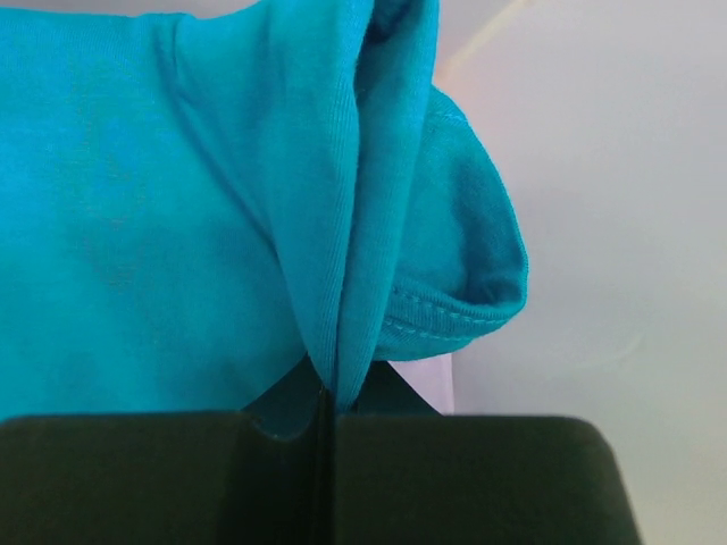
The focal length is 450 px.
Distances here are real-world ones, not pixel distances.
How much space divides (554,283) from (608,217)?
37mm

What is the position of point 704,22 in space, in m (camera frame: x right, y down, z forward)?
(0.103, -0.077, 0.135)

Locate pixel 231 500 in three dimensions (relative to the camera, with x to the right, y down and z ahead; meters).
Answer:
(-0.011, 0.018, 0.036)

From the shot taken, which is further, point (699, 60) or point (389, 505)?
point (699, 60)

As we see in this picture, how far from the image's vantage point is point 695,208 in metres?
0.144

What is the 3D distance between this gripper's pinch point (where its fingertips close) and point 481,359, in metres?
0.113

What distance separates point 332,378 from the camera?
9.5 cm

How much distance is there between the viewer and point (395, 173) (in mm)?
103

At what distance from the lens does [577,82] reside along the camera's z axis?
0.173 metres

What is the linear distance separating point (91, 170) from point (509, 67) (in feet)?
0.585

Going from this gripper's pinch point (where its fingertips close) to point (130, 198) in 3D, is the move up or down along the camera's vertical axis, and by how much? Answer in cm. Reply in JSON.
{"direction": "up", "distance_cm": 4.8}

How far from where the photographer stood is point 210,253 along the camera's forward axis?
0.169 m

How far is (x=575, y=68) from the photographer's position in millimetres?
173

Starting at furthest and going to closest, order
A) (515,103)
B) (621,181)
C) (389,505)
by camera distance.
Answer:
1. (515,103)
2. (621,181)
3. (389,505)

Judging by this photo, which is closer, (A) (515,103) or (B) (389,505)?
(B) (389,505)

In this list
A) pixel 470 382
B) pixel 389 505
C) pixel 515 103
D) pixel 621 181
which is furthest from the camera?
pixel 470 382

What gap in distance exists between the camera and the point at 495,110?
210 mm

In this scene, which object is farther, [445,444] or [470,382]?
[470,382]

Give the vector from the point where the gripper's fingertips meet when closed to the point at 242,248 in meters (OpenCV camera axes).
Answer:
(-0.041, -0.030, 0.020)

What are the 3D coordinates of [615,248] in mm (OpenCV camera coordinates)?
(94, -11, 169)

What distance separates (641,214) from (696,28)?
0.058 metres

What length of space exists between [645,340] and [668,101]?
0.083m

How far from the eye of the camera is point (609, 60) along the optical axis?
0.161 metres

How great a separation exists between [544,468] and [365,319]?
0.066 metres

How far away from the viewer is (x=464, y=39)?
211 mm

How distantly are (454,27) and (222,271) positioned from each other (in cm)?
15.1

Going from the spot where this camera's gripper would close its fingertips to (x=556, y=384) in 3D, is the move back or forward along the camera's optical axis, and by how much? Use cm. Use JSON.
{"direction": "forward", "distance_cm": 5.1}
